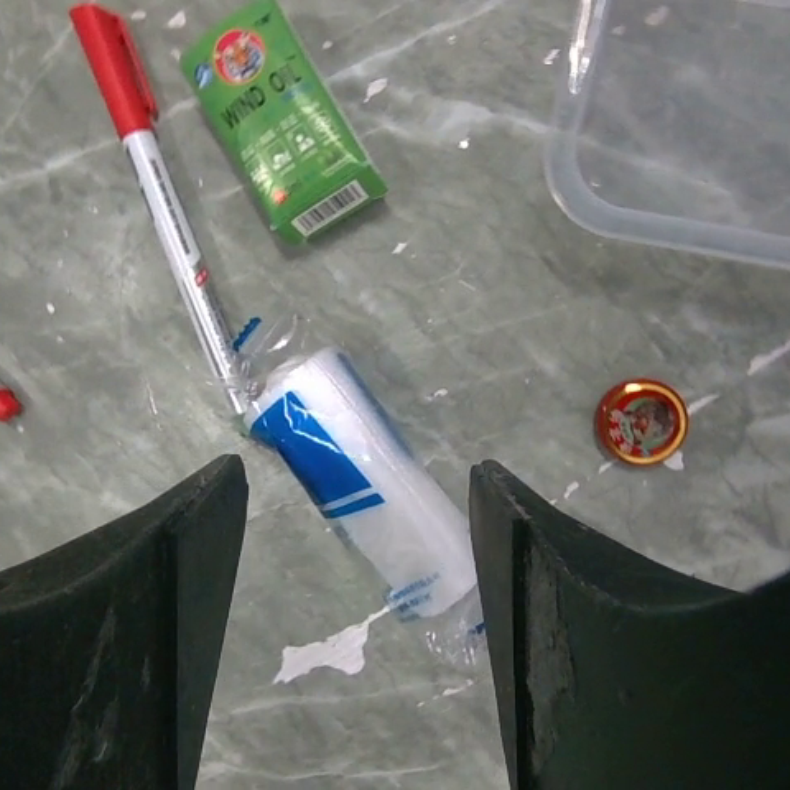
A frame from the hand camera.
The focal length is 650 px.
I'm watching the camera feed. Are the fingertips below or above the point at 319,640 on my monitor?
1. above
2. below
1
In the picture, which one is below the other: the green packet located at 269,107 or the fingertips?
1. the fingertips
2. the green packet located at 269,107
1
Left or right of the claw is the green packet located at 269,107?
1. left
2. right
1
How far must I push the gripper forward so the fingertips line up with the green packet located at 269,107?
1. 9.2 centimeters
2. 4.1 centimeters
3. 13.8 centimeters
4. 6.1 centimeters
1
